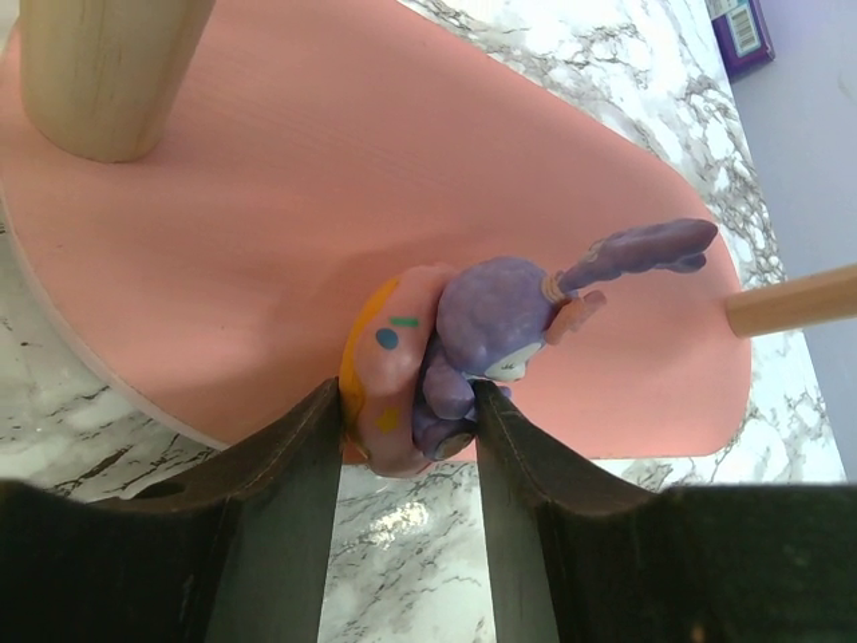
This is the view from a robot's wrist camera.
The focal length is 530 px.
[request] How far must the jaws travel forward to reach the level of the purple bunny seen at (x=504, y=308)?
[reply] around 0.7 cm
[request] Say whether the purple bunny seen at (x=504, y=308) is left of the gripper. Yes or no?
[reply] no
